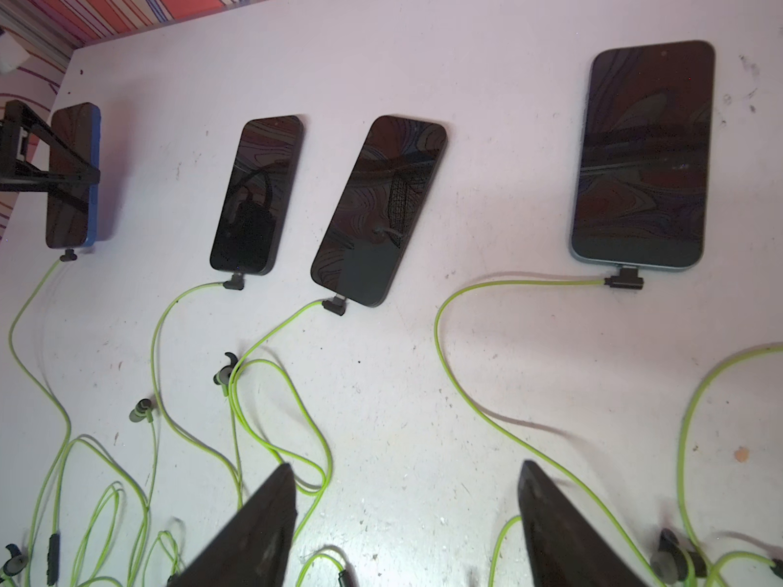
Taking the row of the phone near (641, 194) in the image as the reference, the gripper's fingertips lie below it.
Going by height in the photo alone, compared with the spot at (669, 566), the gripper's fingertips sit higher.
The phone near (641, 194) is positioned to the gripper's right.
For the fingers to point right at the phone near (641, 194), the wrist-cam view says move up.
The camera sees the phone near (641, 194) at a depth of 21.1 cm.
